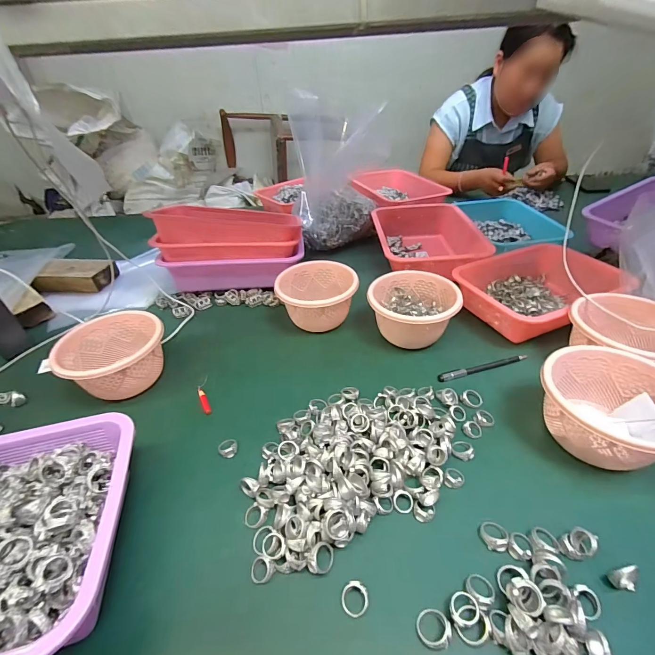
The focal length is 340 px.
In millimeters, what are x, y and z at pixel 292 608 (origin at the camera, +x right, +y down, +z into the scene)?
(-32, 256, 307)

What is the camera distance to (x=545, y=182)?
3.573 ft

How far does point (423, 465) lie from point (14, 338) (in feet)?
2.437

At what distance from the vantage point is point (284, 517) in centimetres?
34.8

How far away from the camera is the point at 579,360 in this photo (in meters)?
0.445

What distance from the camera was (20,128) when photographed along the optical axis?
4.717ft

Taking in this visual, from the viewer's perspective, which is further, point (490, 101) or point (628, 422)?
point (490, 101)

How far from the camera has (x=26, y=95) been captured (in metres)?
0.308

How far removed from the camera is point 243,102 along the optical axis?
6.350 feet

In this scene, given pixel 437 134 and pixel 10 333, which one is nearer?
pixel 10 333

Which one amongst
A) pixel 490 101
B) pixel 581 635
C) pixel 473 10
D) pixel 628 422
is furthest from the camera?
pixel 490 101

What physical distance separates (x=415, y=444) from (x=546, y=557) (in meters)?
0.158

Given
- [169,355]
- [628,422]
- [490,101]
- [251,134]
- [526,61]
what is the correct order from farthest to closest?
[251,134] → [490,101] → [526,61] → [169,355] → [628,422]

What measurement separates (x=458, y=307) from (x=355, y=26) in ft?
1.244

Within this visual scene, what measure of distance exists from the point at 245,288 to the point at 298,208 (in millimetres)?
312

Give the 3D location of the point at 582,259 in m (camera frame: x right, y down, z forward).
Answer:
(0.491, -0.131, 0.648)

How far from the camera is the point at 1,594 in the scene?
0.279m

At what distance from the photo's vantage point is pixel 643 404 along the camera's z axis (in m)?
0.412

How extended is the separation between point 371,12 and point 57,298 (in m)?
0.868

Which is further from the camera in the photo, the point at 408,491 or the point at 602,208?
the point at 602,208

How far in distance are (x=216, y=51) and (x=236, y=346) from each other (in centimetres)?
196.7

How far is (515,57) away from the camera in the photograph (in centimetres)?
100.2

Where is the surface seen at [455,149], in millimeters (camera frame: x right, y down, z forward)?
(469, -650, 1231)
